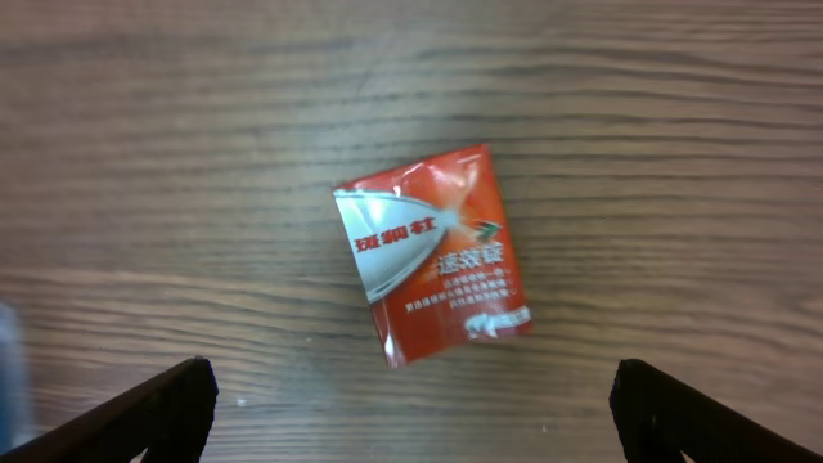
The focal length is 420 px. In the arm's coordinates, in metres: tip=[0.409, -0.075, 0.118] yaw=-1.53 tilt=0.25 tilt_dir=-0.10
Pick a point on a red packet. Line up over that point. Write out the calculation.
Red packet: at (421, 211)
Spot straight below the gripper: (401, 270)
Error right in the picture ≈ 0.009 m
Error up in the picture ≈ 0.027 m
Picture right, in the arm's axes = (cos(yaw), sin(yaw)) = (cos(-1.53), sin(-1.53)) = (0.041, -0.999)
Picture up, in the arm's axes = (-sin(yaw), cos(yaw)) = (0.999, 0.041)
Move = error right × picture right + error up × picture up = 0.009 × (0.041, -0.999) + 0.027 × (0.999, 0.041) = (0.027, -0.008) m
Target = tip + move = (0.409, -0.075) + (0.027, -0.008) = (0.436, -0.083) m
Length of the move = √(0.027² + (-0.008)²) = 0.028 m
Lined up before moving (within 0.02 m)? 0.028 ≥ 0.02, so no
